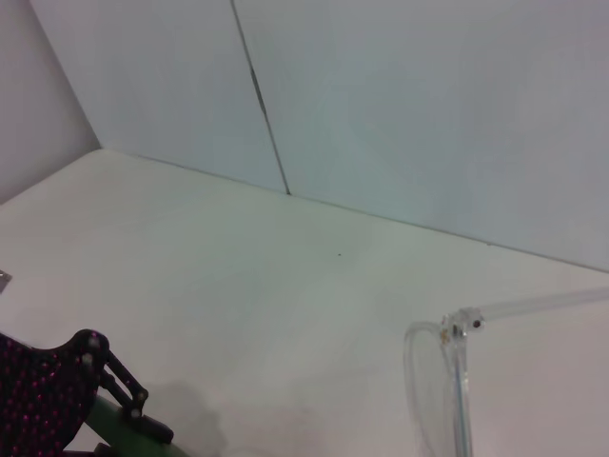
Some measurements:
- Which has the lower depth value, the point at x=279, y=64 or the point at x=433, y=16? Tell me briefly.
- The point at x=433, y=16, by the look of it.
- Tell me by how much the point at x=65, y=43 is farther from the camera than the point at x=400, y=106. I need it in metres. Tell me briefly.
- 0.280 meters more distance.
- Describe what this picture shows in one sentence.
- A white surface in front of pale wall panels, with a black gripper and a dark green object at the lower left and a clear plastic item at the lower right.
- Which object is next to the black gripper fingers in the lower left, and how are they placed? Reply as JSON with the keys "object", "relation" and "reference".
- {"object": "dark green object", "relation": "next to", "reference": "black gripper fingers"}
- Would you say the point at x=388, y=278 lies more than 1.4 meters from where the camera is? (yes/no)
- No.
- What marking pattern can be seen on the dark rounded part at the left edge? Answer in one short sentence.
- It is covered in small pink dots.
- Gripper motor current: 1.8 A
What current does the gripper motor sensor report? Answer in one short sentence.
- The gripper motor current is 1.8 A.
